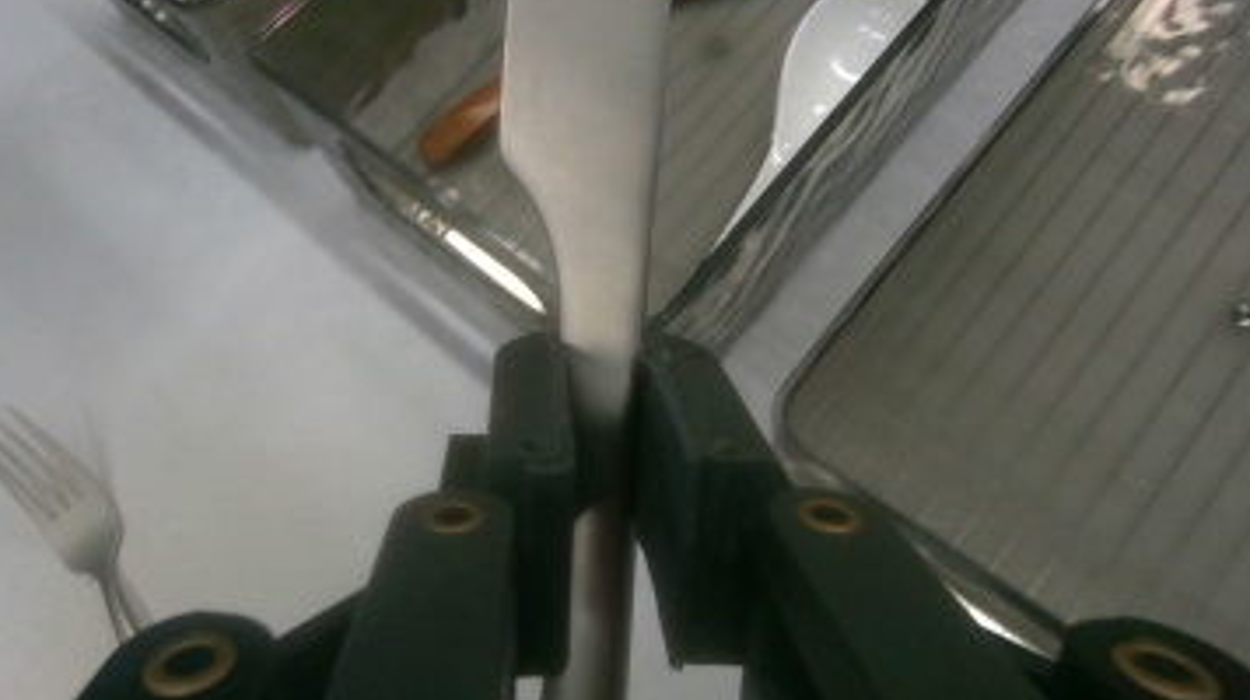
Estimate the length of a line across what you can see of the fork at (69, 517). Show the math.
True span ≈ 2.5 cm
Edges: (48, 535), (105, 490)
Apparent span = √((105 − 48)² + (535 − 490)²) = 73 px
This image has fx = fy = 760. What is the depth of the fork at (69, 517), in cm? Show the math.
Depth = focal length × true span ÷ apparent span = 760 × 2.5 ÷ 73 = 26.0 cm
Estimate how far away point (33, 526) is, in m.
0.264
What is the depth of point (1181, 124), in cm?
24.0
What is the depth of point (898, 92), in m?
0.208
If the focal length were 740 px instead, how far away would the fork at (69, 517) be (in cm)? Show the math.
Depth = focal length × true span ÷ apparent span = 740 × 2.5 ÷ 73 = 25.3 cm
